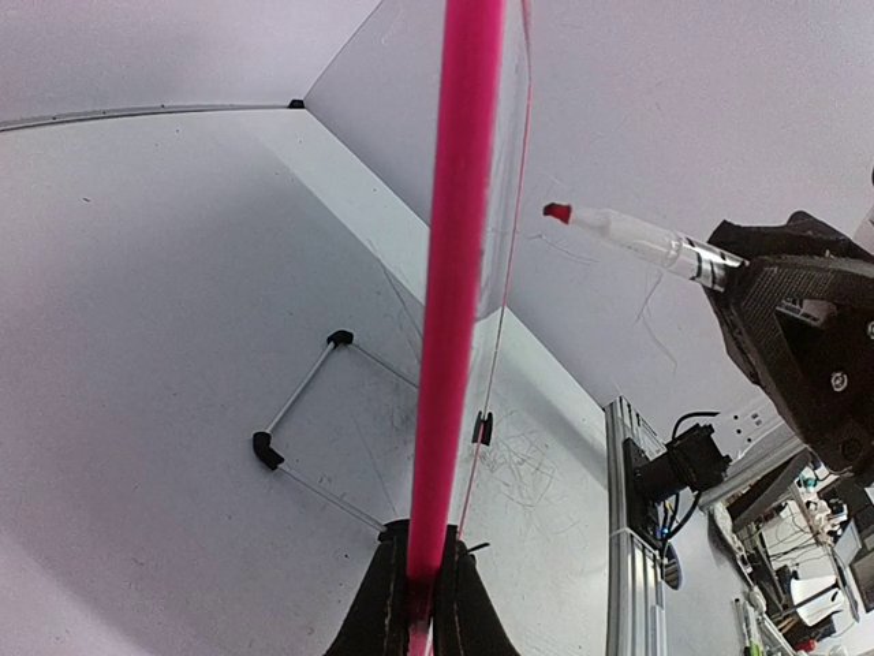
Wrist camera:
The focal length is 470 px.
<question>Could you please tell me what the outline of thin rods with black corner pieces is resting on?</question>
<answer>A white surface</answer>
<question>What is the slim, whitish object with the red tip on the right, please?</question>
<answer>A marker</answer>
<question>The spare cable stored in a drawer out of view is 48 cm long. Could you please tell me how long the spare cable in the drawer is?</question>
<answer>48 cm</answer>
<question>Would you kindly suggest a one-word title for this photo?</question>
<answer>Robotics</answer>
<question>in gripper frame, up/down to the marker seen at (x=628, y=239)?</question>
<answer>6.3 cm up in the tool frame.</answer>
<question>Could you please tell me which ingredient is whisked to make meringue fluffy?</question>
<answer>Egg whites</answer>
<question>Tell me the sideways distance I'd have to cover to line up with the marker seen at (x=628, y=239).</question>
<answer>4.3 cm right, approximately.</answer>
